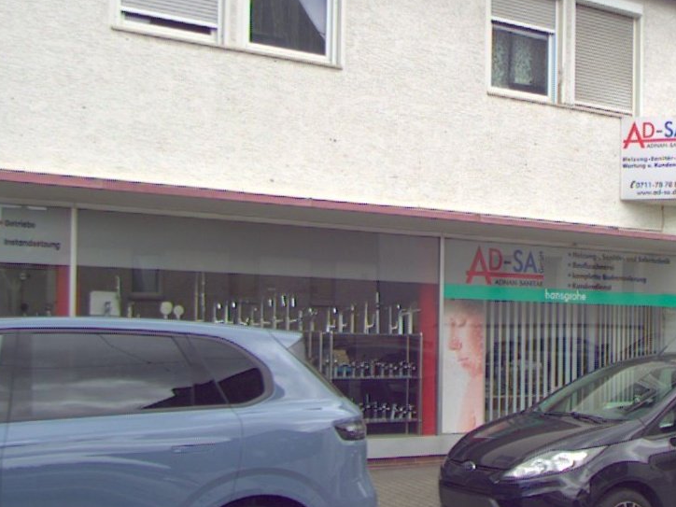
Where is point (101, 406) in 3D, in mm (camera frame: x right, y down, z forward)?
(-1129, 715, 4525)

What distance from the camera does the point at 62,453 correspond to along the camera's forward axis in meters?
4.29

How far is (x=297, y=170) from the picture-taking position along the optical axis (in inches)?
378

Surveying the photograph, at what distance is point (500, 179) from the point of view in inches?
419

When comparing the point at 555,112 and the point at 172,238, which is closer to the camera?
the point at 172,238

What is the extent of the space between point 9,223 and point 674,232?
7306 millimetres

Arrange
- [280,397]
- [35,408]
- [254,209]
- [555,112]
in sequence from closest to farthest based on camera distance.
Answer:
[35,408], [280,397], [254,209], [555,112]

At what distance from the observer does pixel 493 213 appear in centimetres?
972

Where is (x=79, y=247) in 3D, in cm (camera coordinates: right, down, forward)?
(-234, -3, 873)

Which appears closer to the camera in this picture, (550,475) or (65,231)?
(550,475)

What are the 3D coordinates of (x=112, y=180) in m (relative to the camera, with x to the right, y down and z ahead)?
(-1.91, -0.58, 8.16)

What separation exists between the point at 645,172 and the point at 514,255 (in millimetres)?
2048

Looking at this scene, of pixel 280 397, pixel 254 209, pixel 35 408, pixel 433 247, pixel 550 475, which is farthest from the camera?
pixel 433 247

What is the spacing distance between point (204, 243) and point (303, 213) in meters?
1.11

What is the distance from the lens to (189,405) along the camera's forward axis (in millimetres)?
4674

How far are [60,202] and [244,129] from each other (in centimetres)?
188

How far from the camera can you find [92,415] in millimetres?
4456

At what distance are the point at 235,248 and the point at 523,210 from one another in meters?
3.49

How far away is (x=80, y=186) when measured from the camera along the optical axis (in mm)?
8442

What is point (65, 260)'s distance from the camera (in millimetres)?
8652

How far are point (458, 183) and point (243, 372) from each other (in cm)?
595

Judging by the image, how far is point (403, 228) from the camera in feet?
33.6

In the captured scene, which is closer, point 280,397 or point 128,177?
point 280,397
